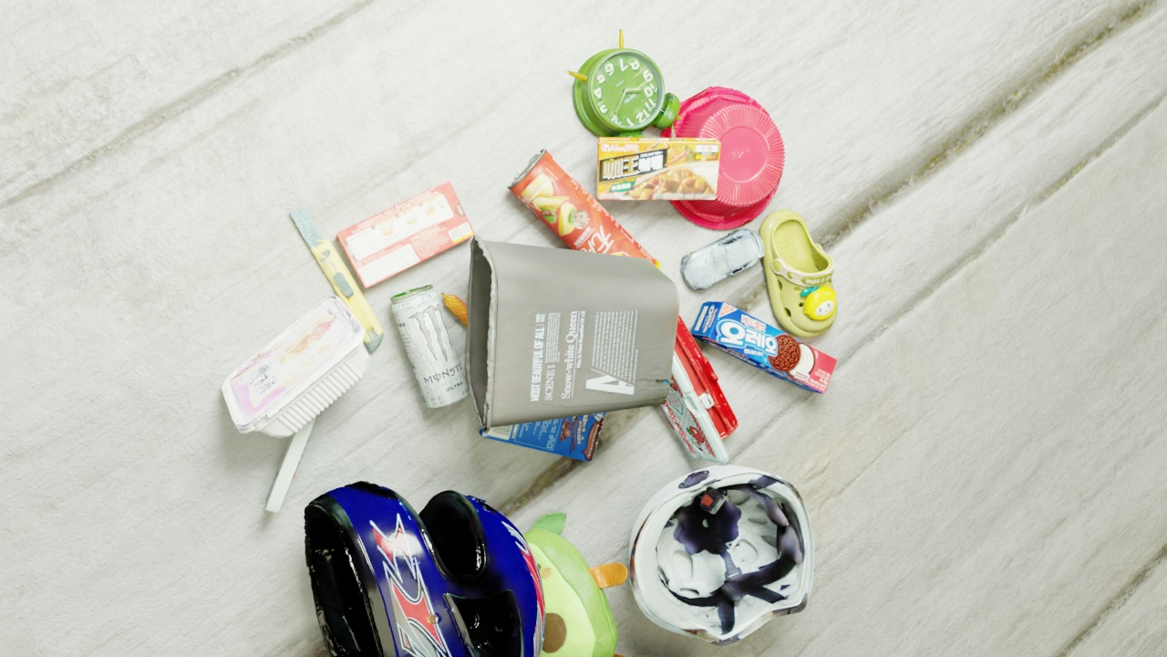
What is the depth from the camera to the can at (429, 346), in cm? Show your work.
Edges: (410, 289), (448, 406)
Real size parallel to the image plane: about 15.1 cm
Size in pixels = sqrt((448 - 410)^2 + (406 - 289)^2) = 123 px
Focal length: about 840 px
Depth = focal length * real size / size in pixels = 840 * 15.1 / 123 = 103.1 cm
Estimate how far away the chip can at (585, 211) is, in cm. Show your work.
Edges: (541, 151), (658, 266)
Real size parallel to the image plane: about 21.1 cm
Size in pixels = sqrt((658 - 541)^2 + (266 - 151)^2) = 164 px
Depth = focal length * real size / size in pixels = 840 * 21.1 / 164 = 108.1 cm
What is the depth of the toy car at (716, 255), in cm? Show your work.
Edges: (683, 278), (761, 239)
Real size parallel to the image plane: about 12.1 cm
Size in pixels = sqrt((761 - 683)^2 + (278 - 239)^2) = 87 px
Depth = focal length * real size / size in pixels = 840 * 12.1 / 87 = 116.8 cm
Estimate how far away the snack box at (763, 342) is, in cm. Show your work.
Edges: (698, 313), (830, 380)
Real size parallel to the image plane: about 20.8 cm
Size in pixels = sqrt((830 - 698)^2 + (380 - 313)^2) = 148 px
Depth = focal length * real size / size in pixels = 840 * 20.8 / 148 = 118.1 cm
